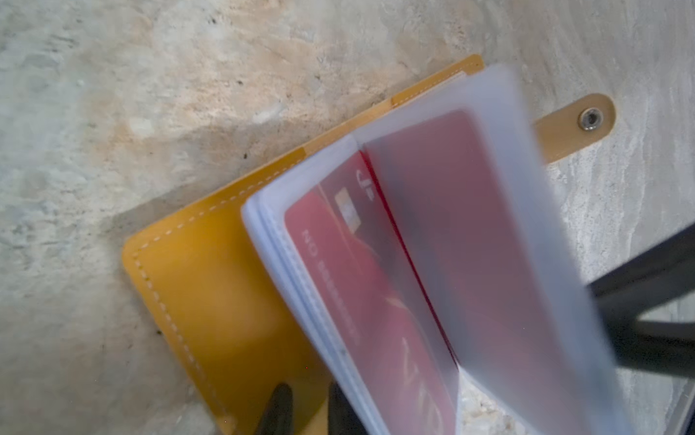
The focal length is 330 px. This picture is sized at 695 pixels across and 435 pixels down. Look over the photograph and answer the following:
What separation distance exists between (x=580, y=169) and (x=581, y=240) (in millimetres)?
41

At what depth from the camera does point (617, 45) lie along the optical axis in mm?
265

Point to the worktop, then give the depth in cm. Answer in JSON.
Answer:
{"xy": [111, 103], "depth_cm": 7.7}

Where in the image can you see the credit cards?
[369, 285]

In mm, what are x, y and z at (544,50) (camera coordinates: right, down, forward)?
(113, -91, 205)

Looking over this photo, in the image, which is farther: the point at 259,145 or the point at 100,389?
the point at 259,145

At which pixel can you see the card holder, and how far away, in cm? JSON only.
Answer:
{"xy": [211, 285], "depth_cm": 8.4}

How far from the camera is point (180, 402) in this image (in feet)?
0.273

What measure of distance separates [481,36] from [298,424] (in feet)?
0.586

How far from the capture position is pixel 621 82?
26.5 cm

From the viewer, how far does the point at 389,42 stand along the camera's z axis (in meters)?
0.134

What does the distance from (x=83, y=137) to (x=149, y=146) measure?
1.5 centimetres

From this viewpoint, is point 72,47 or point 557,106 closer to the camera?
point 72,47

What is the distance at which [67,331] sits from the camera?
70mm

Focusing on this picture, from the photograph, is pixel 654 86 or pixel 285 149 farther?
pixel 654 86

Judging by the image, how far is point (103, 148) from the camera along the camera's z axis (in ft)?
0.248

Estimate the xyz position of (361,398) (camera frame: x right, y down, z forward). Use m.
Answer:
(0.003, 0.037, 0.073)

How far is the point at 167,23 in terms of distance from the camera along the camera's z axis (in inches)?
3.38

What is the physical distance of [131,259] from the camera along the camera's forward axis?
7.5cm
